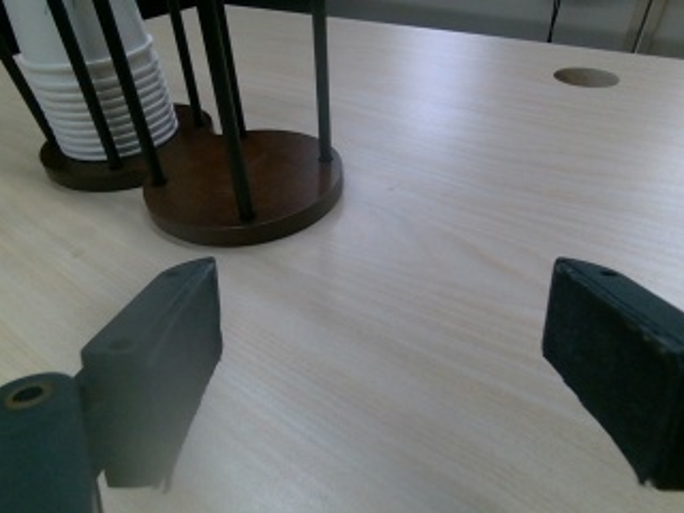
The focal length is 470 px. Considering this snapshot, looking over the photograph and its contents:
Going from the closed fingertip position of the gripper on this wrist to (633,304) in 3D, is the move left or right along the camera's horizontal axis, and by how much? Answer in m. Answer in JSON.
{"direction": "right", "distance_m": 0.041}

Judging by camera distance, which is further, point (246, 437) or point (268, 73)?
point (268, 73)

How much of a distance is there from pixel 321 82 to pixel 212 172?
3.03 inches

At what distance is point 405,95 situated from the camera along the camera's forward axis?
0.358 m

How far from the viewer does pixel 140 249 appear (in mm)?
222

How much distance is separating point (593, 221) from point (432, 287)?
0.093 metres

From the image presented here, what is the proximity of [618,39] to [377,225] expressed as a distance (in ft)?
4.210

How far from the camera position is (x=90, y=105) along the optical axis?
0.785ft

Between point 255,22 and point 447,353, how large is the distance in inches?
21.43

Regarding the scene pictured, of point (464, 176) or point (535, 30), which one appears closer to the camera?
point (464, 176)

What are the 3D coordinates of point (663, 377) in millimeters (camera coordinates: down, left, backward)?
(18, -47, -68)

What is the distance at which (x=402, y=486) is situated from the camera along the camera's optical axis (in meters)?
0.129

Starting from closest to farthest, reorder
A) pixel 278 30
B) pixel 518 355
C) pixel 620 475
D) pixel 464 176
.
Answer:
pixel 620 475, pixel 518 355, pixel 464 176, pixel 278 30

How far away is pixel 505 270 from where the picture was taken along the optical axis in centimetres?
19.7

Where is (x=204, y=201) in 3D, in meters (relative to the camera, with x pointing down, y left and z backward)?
(-0.027, 0.069, -0.231)

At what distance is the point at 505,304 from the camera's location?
0.181 m

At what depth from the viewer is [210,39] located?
0.537 ft

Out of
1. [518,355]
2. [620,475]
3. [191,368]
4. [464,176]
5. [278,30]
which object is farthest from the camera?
[278,30]

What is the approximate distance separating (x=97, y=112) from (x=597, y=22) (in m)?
1.315

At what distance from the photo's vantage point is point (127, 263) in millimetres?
212

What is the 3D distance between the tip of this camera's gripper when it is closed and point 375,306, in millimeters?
73

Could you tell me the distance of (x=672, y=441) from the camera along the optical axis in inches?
2.67

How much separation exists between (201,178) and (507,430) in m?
0.191

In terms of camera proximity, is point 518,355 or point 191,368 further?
point 518,355

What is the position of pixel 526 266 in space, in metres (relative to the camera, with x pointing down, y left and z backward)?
(0.004, -0.079, -0.198)

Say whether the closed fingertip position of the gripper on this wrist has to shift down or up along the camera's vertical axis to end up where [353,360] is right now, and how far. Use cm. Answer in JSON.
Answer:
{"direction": "down", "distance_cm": 3.0}

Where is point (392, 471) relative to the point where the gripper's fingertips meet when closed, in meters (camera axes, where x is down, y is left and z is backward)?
(0.055, -0.006, -0.020)
